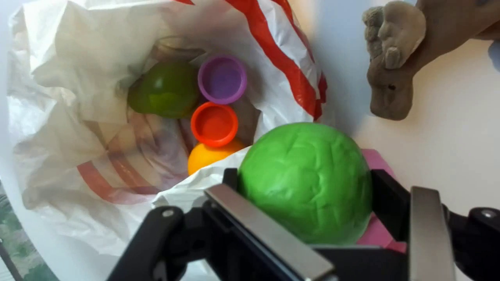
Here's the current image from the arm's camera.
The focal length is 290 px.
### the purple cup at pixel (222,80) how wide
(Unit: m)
approx. 0.050 metres

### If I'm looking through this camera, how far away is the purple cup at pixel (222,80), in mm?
approx. 295 millimetres

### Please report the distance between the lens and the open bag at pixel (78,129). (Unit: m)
approx. 0.306 metres

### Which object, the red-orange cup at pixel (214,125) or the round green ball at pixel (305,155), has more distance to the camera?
the red-orange cup

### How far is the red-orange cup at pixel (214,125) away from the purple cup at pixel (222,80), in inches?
approx. 2.0 inches

